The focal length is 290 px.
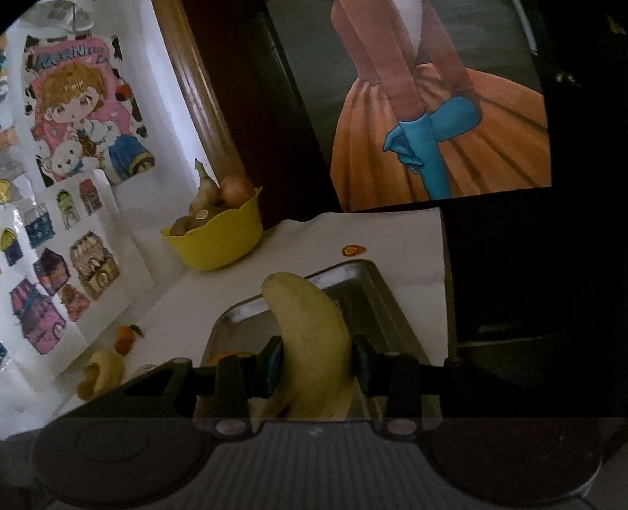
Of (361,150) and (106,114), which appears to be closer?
(106,114)

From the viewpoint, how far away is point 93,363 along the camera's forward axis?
328mm

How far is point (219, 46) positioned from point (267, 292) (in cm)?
66.1

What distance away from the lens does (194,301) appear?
17.53 inches

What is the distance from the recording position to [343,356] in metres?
0.120

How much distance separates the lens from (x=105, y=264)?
0.408 metres

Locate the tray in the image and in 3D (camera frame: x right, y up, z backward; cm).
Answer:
(376,309), at (5.8, -3.5, -27.4)

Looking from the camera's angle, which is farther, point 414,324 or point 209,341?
point 209,341

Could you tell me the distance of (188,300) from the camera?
45.8cm

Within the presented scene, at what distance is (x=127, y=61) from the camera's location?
410mm

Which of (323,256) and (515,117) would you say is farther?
(515,117)

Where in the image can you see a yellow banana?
(309, 337)

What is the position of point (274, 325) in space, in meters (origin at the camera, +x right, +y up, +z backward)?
(-0.046, -0.058, -0.319)

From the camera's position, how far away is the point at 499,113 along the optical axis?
1.657 ft

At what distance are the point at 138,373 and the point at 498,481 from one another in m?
0.402

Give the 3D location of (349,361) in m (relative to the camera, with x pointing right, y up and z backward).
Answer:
(0.014, -0.037, -0.120)

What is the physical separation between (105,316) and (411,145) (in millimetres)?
741

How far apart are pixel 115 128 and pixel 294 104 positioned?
439 mm

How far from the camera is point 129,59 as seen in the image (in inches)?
16.25
